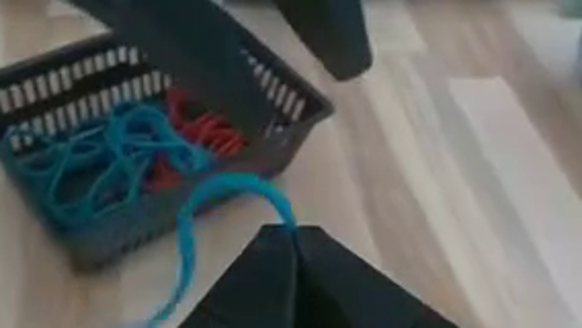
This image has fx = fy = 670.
Operator: Where in the image can you see the black bin?
Robot: (48,113)
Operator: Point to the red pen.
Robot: red pen not found
Operator: distance from camera to pixel (259,318)?
Robot: about 7.3 centimeters
Operator: Has pixel (74,19) got more than 84 centimeters of space between it and the camera? Return a boolean.
Robot: false
